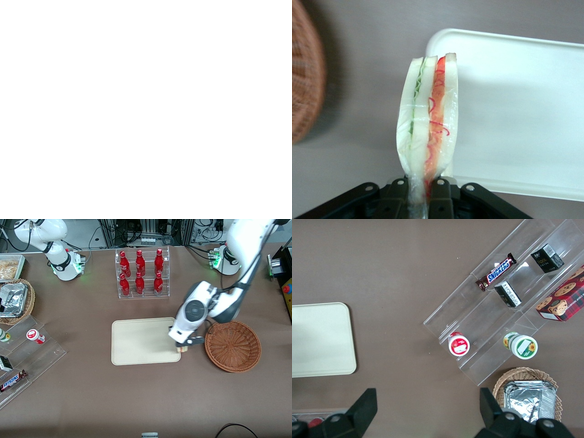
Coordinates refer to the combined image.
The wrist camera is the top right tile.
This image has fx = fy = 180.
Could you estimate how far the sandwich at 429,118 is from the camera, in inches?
5 inches
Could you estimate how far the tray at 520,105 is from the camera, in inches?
11 inches
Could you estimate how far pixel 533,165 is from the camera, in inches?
13 inches
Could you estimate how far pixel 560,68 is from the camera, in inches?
10 inches
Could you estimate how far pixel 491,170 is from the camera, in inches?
13 inches
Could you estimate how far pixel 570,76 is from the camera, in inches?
10 inches
